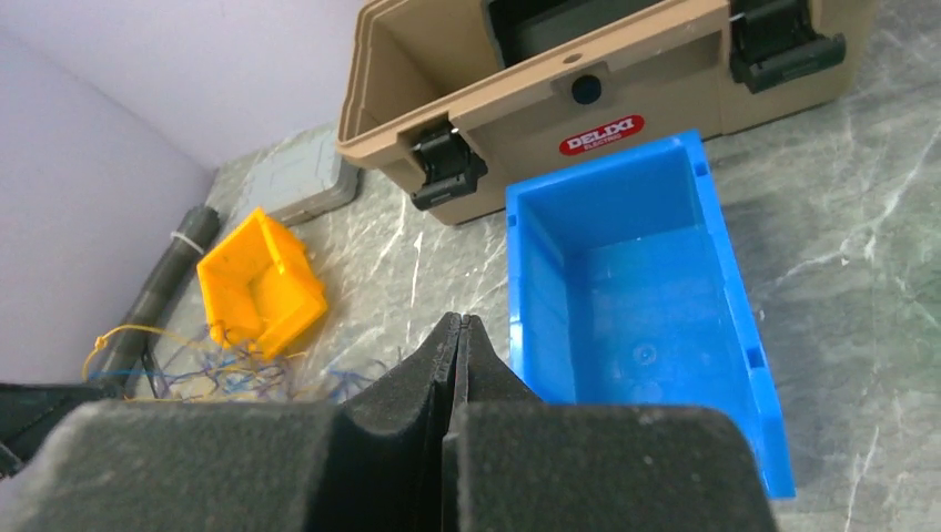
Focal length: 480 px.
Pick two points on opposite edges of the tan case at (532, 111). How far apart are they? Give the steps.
Real span ≈ 41.5 cm
Edges: (343, 111), (797, 111)
Apparent span = 797 - 343 = 454 px
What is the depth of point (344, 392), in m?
0.53
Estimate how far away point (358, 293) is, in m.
0.59
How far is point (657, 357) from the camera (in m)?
0.39
